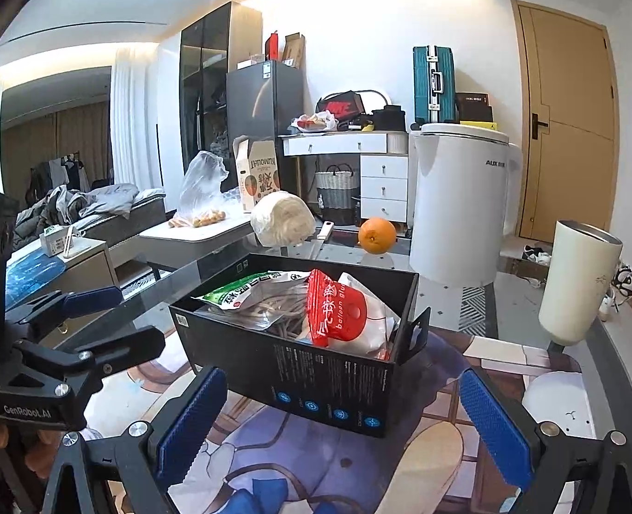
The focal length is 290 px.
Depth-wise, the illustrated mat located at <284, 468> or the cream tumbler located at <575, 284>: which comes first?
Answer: The illustrated mat
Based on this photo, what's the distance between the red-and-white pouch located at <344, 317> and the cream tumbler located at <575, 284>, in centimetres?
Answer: 23.9 centimetres
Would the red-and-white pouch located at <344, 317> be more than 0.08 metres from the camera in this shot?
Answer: Yes
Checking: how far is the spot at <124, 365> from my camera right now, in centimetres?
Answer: 11.1 centimetres
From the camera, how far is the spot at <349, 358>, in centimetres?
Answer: 14.4 centimetres
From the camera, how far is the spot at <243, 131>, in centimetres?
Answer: 224.3 centimetres
